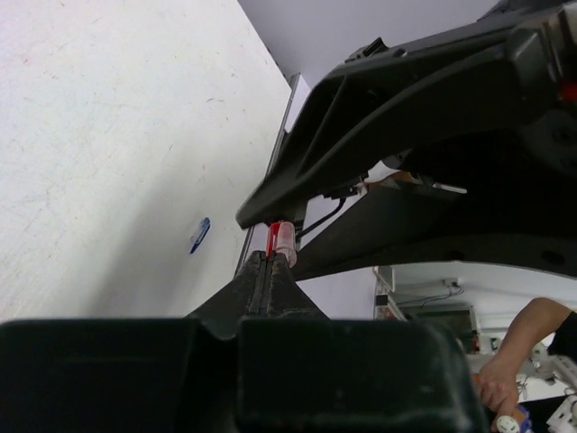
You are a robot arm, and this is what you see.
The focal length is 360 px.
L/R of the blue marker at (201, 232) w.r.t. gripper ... left
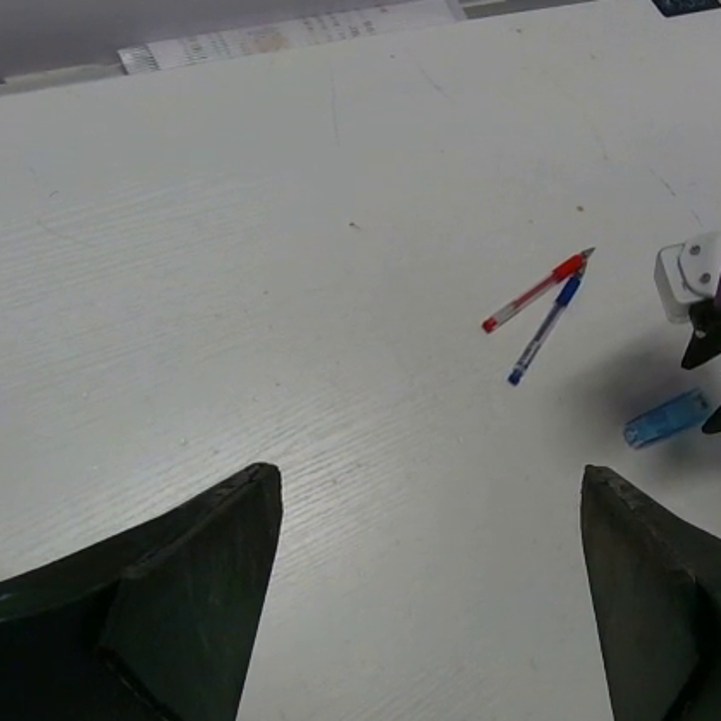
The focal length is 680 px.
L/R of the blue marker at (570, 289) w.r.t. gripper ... right
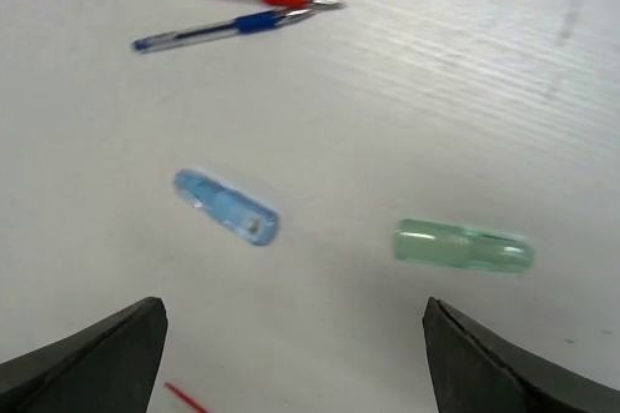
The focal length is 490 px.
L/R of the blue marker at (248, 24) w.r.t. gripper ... left
